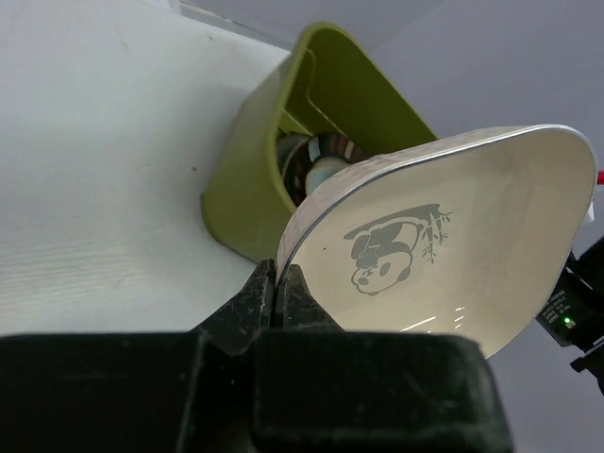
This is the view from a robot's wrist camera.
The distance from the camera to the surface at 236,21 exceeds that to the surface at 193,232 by 0.17 m.
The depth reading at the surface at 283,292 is 0.11 m.
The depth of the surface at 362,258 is 0.18 m.
